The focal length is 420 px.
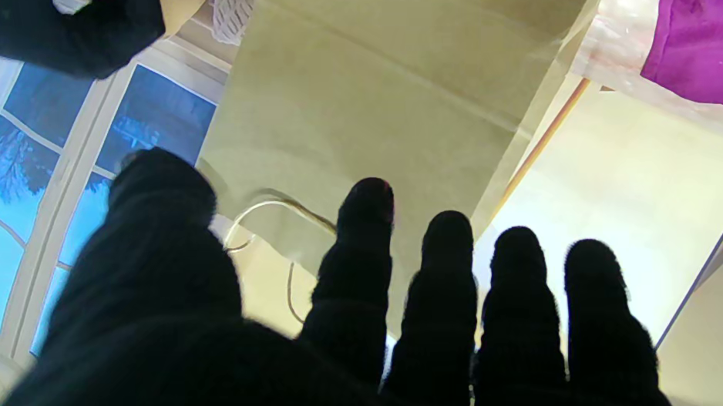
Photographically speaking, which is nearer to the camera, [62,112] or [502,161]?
[502,161]

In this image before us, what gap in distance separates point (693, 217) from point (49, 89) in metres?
1.10

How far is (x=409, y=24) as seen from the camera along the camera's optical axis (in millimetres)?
262

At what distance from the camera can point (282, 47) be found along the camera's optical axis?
0.999ft

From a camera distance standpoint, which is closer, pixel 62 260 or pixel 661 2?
pixel 661 2

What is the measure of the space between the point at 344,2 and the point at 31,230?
32.31 inches

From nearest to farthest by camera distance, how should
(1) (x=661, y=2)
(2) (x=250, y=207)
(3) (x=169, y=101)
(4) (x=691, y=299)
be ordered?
(1) (x=661, y=2)
(2) (x=250, y=207)
(4) (x=691, y=299)
(3) (x=169, y=101)

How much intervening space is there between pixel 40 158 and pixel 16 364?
0.37 m

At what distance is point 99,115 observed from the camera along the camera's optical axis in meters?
0.81

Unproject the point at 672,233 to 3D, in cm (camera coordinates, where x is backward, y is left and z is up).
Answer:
(-55.6, -44.7, -4.5)

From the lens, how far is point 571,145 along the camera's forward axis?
61.0cm

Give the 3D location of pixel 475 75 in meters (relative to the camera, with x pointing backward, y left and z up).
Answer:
(-0.245, -0.069, 0.076)

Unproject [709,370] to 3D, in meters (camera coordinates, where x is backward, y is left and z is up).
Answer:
(-0.541, -0.493, -0.239)

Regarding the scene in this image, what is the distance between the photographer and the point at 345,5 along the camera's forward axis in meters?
0.28

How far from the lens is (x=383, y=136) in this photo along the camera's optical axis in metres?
0.27

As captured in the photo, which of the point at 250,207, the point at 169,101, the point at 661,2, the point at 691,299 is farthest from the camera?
the point at 169,101

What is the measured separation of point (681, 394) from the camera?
0.56m

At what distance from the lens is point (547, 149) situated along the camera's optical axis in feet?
2.05

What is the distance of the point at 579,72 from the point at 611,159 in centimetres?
15.5

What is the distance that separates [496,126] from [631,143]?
0.46m

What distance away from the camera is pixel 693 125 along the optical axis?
52.7 centimetres

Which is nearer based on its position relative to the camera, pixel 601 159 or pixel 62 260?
pixel 601 159

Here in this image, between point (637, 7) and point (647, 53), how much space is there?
0.312ft
